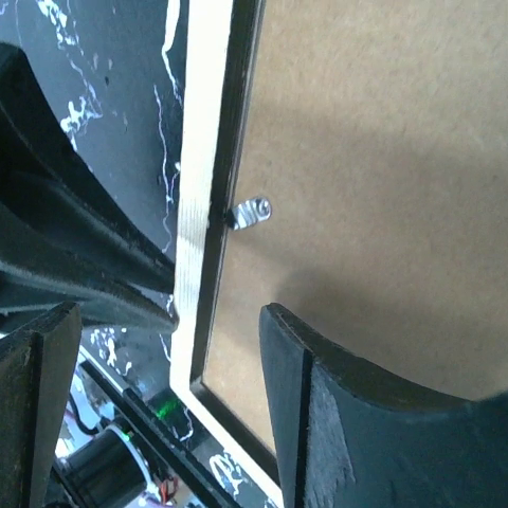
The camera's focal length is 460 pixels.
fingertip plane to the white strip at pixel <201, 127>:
3 centimetres.
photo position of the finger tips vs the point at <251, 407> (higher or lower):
Higher.
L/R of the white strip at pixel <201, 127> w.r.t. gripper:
Right.
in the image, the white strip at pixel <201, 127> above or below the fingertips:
Above.
